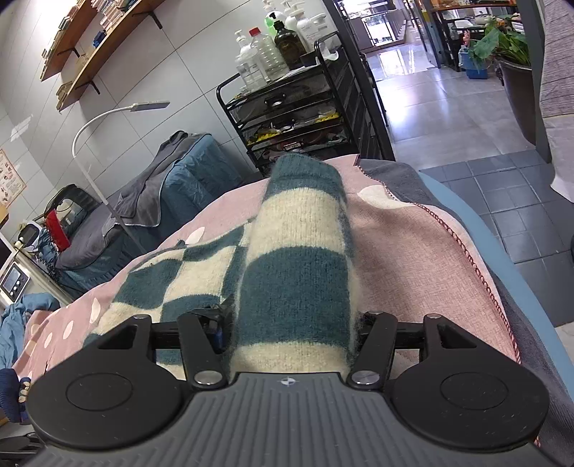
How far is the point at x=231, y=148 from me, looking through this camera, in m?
Approximately 1.378 m.
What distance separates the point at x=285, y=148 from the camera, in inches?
It's about 30.2 in away.
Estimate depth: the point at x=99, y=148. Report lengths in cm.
Somewhere near 152.7 cm.
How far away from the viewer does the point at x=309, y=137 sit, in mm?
The point at x=309, y=137 sits about 733 mm away.
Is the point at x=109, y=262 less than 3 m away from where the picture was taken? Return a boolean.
True
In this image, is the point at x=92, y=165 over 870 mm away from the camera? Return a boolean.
True
